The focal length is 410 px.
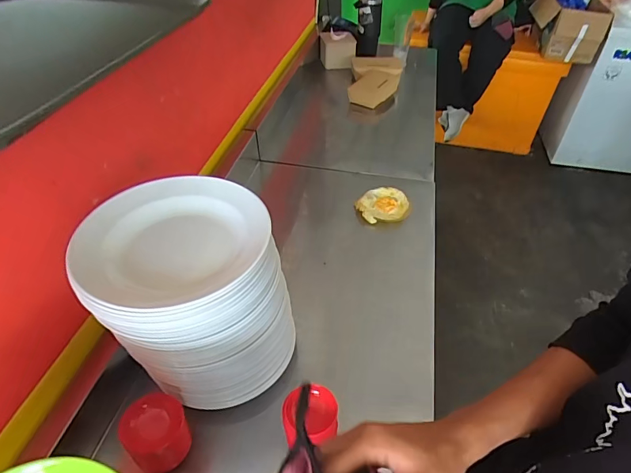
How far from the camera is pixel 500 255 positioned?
6.872 feet

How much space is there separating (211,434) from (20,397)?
248mm

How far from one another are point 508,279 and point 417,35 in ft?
5.282

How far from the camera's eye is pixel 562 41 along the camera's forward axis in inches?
87.46

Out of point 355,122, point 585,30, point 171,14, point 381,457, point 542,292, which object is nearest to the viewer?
point 381,457

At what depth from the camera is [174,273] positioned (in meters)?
0.505

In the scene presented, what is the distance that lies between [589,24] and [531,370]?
2.582 metres

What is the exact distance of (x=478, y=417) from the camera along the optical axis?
0.334 meters

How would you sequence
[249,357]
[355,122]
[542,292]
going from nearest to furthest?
[249,357], [355,122], [542,292]

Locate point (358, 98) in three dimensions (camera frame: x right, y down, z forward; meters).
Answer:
(0.151, -0.477, 1.407)

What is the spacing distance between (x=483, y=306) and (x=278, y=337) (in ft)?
4.854

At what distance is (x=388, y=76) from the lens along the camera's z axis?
147.6cm

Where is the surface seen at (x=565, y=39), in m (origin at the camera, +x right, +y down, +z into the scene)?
(1.431, -1.128, 2.213)

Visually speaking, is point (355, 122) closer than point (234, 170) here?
No

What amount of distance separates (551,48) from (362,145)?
1.618 m

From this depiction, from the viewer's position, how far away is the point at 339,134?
4.824 feet

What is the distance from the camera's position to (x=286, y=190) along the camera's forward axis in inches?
44.48

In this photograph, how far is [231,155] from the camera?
3.639 ft

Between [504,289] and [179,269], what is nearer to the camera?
[179,269]

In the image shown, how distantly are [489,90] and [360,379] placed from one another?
2215mm

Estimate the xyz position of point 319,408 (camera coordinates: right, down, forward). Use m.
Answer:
(0.007, 0.236, 0.561)

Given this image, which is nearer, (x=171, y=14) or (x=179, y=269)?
(x=179, y=269)

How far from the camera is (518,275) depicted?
200.9cm
